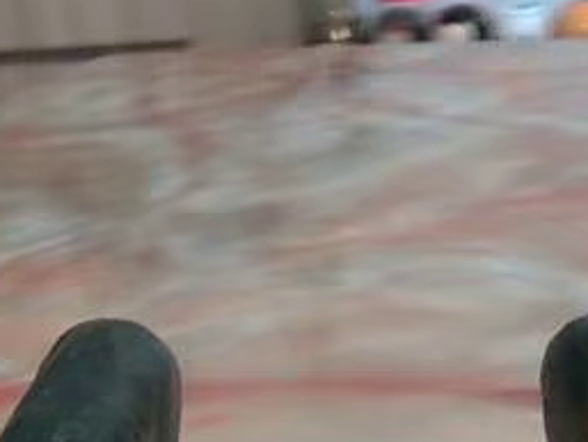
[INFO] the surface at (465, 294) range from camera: 44.4 centimetres.
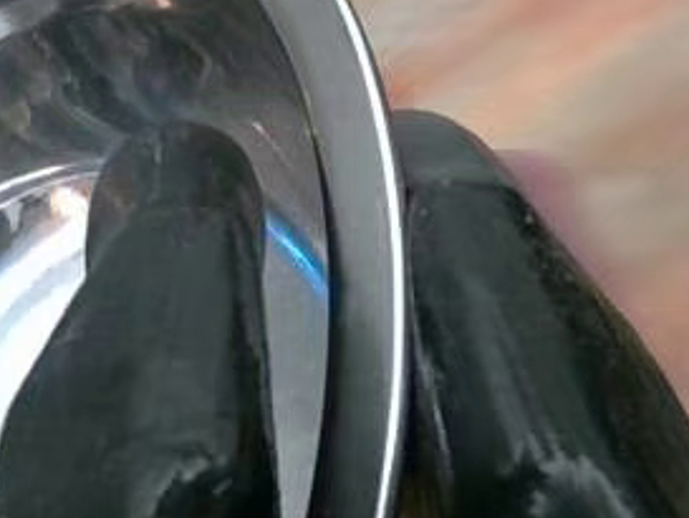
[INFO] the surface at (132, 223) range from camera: 7.6 centimetres.
